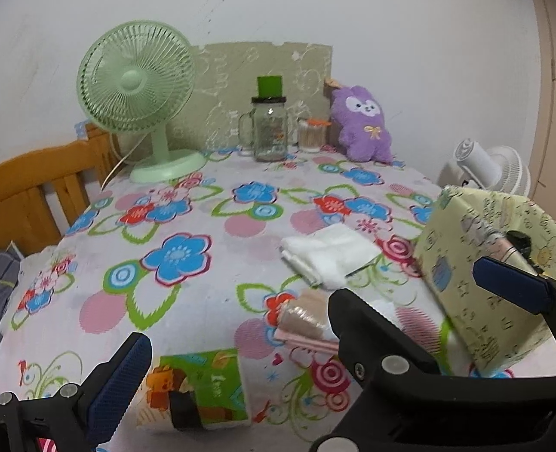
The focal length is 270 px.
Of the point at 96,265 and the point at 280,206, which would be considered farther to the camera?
the point at 280,206

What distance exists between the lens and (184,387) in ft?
0.43

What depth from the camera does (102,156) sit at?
54.4 centimetres

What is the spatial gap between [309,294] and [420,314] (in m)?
0.12

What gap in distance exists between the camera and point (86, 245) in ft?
0.98

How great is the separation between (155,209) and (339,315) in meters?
0.36

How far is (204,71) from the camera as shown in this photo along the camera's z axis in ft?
1.79

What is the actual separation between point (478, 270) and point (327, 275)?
12.9 cm

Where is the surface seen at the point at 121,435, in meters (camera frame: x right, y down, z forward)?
(-0.105, 0.138, 0.112)

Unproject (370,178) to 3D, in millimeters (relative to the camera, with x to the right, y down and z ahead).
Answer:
(180, -95, 487)

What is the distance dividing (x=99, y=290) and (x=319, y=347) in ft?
0.75

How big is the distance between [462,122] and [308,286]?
0.89 metres

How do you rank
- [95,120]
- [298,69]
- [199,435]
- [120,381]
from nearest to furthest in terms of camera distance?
[120,381] → [199,435] → [95,120] → [298,69]

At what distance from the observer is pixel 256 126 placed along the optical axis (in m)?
0.52

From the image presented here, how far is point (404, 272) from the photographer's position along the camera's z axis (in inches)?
10.26

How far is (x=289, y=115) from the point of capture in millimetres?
642

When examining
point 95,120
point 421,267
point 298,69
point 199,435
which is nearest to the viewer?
point 199,435

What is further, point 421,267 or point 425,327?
point 421,267

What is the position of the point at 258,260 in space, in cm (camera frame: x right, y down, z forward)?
(-2.1, 3.7, 27.6)

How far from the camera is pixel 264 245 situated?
0.979 feet

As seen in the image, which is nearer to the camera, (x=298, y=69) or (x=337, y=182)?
(x=337, y=182)

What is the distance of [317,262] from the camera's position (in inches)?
9.07

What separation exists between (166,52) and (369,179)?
0.42 metres
